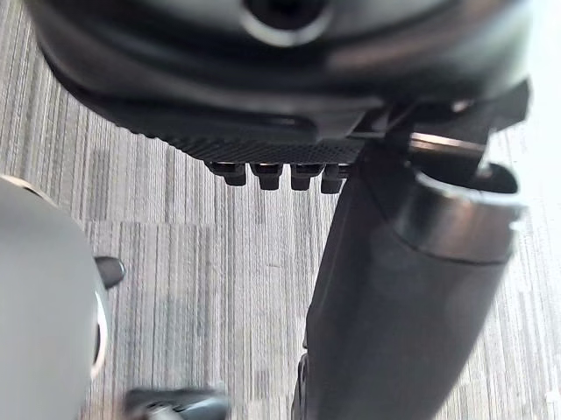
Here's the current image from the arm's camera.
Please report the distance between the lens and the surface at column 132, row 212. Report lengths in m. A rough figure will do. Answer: Approx. 0.52 metres.
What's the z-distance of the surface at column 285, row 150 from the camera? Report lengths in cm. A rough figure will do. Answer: Approx. 7 centimetres.
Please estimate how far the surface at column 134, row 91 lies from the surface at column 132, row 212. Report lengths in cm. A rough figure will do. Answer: Approx. 55 centimetres.
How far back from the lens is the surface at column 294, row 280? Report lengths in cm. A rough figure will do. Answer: Approx. 61 centimetres.
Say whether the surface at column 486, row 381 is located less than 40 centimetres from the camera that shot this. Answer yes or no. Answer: No.
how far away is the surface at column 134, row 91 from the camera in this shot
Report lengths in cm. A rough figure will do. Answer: Approx. 5 centimetres.
